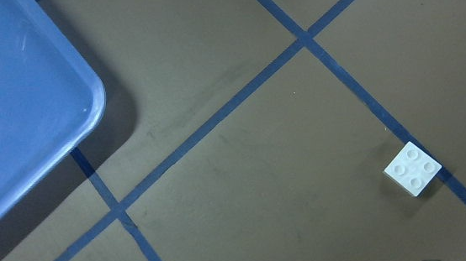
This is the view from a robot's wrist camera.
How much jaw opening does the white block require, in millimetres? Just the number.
31
